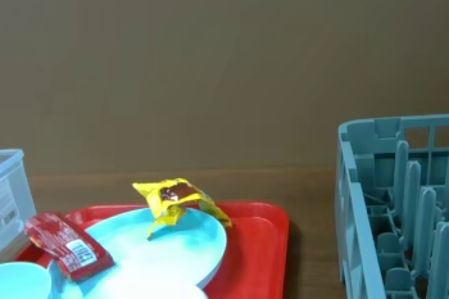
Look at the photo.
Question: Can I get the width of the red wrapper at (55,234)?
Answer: 0.041 metres

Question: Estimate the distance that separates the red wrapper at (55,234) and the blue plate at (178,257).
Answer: 0.129 metres

